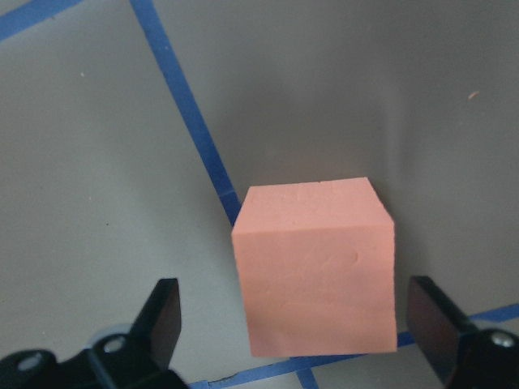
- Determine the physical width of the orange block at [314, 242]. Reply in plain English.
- To fit around the orange block at [314, 242], the fingers should spread 6.1 centimetres.
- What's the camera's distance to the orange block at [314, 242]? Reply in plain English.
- The orange block at [314, 242] lies at roughly 14.6 centimetres from the camera.
